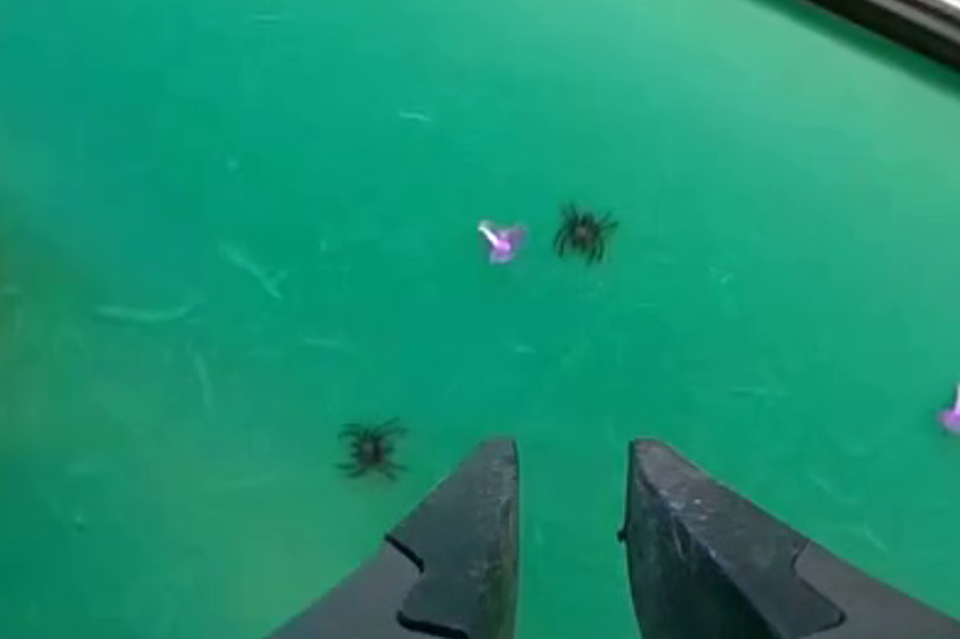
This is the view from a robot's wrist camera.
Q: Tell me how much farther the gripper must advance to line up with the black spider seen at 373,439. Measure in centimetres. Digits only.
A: 23.0
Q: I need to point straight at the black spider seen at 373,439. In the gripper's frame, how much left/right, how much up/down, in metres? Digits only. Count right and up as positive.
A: [-0.074, -0.111]
